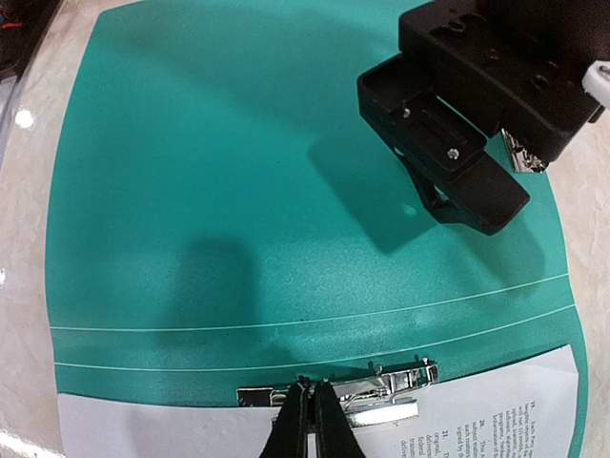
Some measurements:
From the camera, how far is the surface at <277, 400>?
5.4 inches, roughly.

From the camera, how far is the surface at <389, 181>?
6.6 inches, roughly.

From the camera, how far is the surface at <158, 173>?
6.4 inches, roughly.

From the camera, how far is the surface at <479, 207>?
3.6 inches, roughly.

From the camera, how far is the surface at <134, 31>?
7.2 inches, roughly.

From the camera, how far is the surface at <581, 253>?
6.6 inches, roughly.

